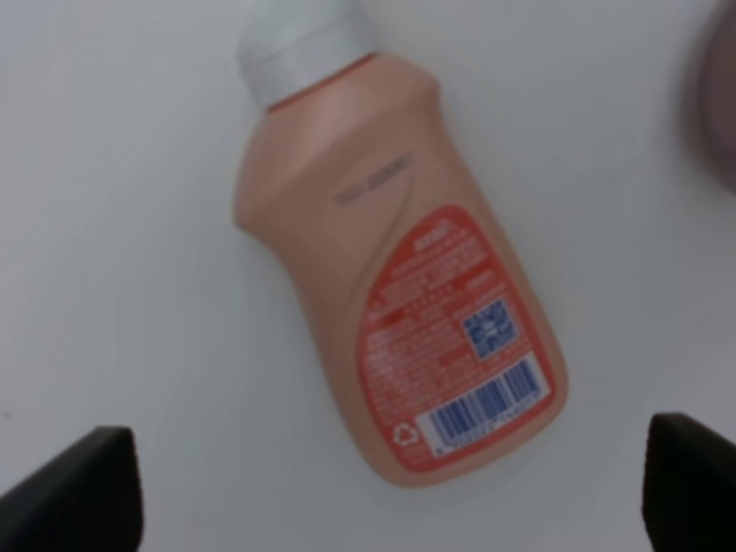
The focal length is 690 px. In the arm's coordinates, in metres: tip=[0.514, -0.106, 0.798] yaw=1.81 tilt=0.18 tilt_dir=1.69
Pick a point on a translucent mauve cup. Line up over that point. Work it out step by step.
Translucent mauve cup: at (718, 105)
Where the gripper would land: (357, 356)
Offset right in the image: about 0.098 m
Offset up in the image: about 0.045 m
Image right, in the arm's axes = (cos(yaw), sin(yaw)) = (cos(1.81), sin(1.81)) = (-0.237, 0.972)
Image up, in the arm's axes = (-sin(yaw), cos(yaw)) = (-0.972, -0.237)
Move = offset right * image right + offset up * image up = 0.098 * (-0.237, 0.972) + 0.045 * (-0.972, -0.237) = (-0.067, 0.085) m
Goal = tip + move = (0.514, -0.106) + (-0.067, 0.085) = (0.447, -0.021) m
Distance to move = sqrt((-0.067)^2 + 0.085^2) = 0.108 m
Lined up before the move (within 0.02 m)? 0.108 >= 0.02, so no
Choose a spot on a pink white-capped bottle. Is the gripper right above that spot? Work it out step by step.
Pink white-capped bottle: at (401, 309)
Where the gripper would land: (357, 356)
Offset right in the image: about 0.010 m
Offset up in the image: about 0.011 m
Image right, in the arm's axes = (cos(yaw), sin(yaw)) = (cos(1.81), sin(1.81)) = (-0.237, 0.972)
Image up, in the arm's axes = (-sin(yaw), cos(yaw)) = (-0.972, -0.237)
Move = offset right * image right + offset up * image up = 0.010 * (-0.237, 0.972) + 0.011 * (-0.972, -0.237) = (-0.013, 0.007) m
Goal = tip + move = (0.514, -0.106) + (-0.013, 0.007) = (0.501, -0.099) m
Distance to move = sqrt((-0.013)^2 + 0.007^2) = 0.015 m
Lined up (within 0.02 m)? 0.015 < 0.02, so yes
